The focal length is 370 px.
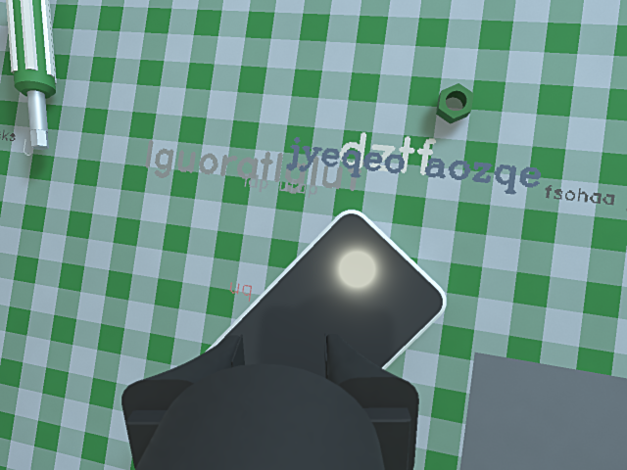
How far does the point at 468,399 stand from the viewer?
188 millimetres

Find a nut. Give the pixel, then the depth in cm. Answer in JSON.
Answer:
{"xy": [458, 94], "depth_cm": 19.1}

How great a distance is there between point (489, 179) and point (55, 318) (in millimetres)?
266

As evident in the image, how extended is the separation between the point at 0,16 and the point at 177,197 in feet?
0.581

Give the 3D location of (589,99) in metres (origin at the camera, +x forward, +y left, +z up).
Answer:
(0.186, -0.140, 0.069)

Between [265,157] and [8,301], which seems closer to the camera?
[265,157]

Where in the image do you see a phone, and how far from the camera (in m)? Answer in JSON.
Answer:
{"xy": [341, 300], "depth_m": 0.192}

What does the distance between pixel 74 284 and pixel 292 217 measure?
0.142 metres

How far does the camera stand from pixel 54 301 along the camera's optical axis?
0.227 metres

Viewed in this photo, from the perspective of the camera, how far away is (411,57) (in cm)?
20.0

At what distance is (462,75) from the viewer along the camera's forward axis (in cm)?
19.5

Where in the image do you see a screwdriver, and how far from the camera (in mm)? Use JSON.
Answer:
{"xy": [32, 61], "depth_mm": 214}

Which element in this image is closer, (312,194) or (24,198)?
(312,194)

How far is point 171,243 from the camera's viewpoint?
0.711 ft

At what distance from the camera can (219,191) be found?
0.213 meters

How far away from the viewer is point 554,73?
18.9 cm

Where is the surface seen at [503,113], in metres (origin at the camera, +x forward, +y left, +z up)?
(0.192, -0.099, 0.064)

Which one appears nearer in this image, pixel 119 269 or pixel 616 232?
pixel 616 232

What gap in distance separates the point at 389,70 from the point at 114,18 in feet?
0.572

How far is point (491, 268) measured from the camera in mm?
189
